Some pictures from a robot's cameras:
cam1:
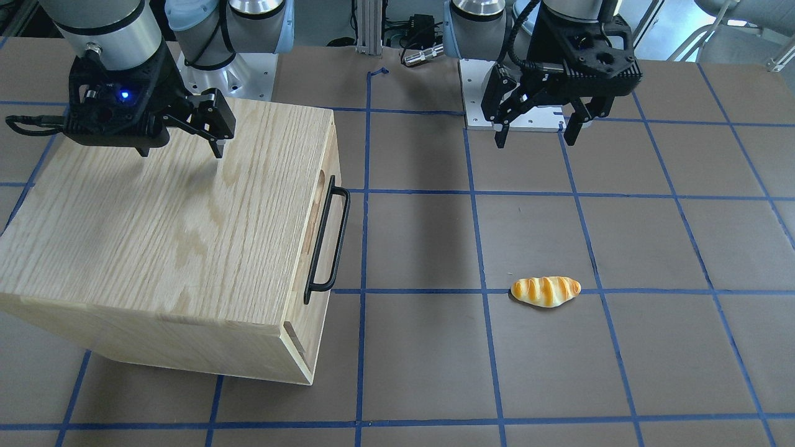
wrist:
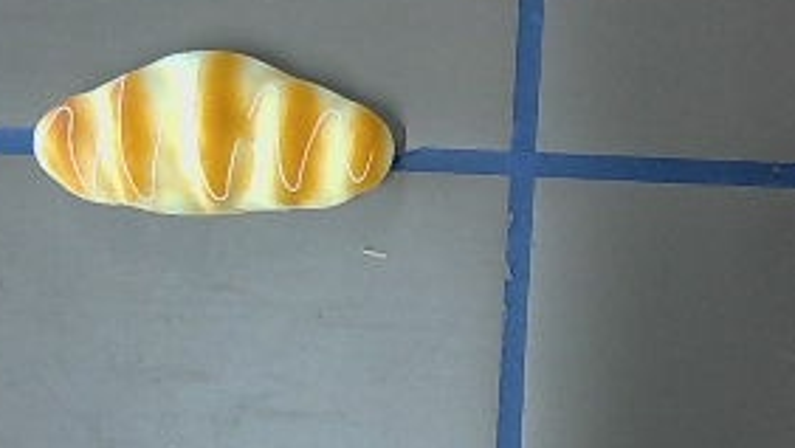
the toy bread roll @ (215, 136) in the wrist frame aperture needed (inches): 2.3
